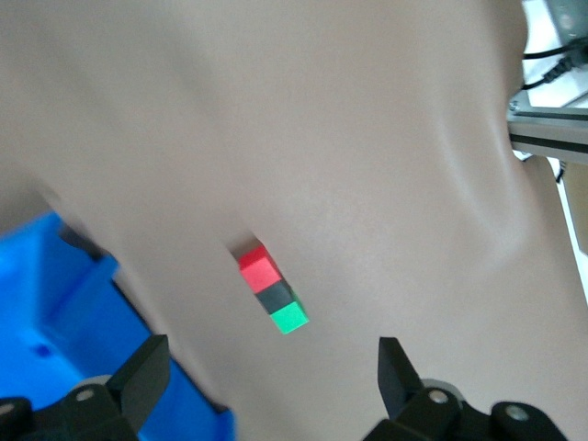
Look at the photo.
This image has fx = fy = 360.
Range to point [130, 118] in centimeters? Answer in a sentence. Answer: The distance from the camera to point [130, 118] is 34.5 centimetres.
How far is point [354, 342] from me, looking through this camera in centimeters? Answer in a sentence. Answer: The camera sees point [354, 342] at a depth of 47.2 centimetres.
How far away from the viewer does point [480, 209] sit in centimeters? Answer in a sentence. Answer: Point [480, 209] is at a depth of 44.0 centimetres.
